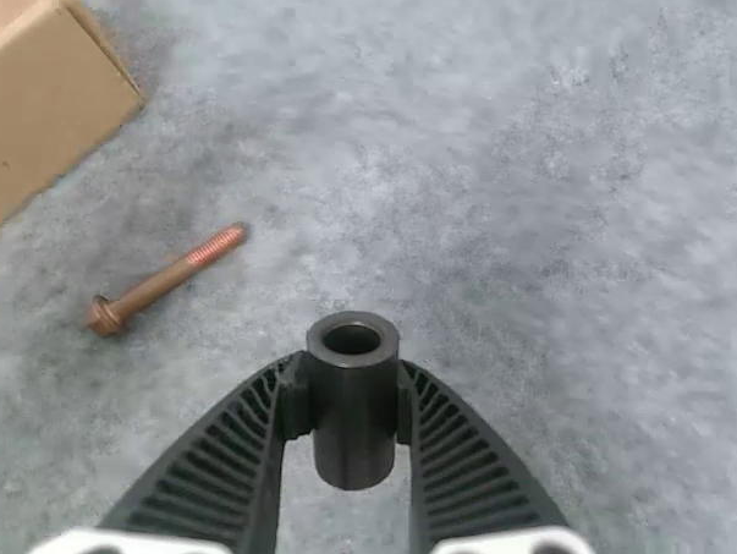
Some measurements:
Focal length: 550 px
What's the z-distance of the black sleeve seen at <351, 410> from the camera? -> 11.7 centimetres
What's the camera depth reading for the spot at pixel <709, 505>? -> 18.8 centimetres
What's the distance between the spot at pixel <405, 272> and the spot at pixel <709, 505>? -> 14.0 centimetres
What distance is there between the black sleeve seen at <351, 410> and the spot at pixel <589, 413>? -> 12.6 centimetres
